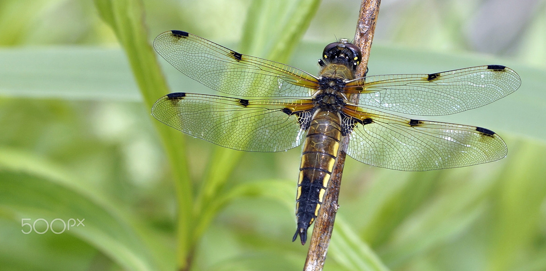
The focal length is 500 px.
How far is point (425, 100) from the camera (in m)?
0.103
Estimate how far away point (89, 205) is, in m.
0.096
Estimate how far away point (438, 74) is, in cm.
9.8
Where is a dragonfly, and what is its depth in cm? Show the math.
Pixel: (329, 111)
Endpoints: (160, 98), (501, 139)
Apparent size = sqrt((501 - 160)^2 + (139 - 98)^2) = 343 px
Real size: about 7.0 cm
Depth = focal length * real size / apparent size = 500 * 7.0 / 343 = 10.2 cm
